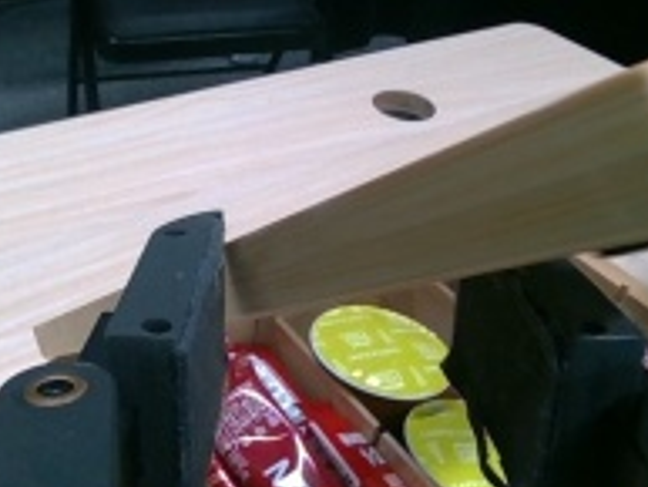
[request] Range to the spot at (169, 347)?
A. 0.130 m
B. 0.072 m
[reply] B
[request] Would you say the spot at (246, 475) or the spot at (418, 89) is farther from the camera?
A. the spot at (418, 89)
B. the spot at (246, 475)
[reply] A
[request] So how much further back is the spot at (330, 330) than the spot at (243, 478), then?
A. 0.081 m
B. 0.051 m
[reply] B
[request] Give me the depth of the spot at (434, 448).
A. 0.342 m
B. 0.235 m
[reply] B
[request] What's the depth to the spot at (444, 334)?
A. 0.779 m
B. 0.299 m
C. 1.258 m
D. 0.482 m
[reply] B
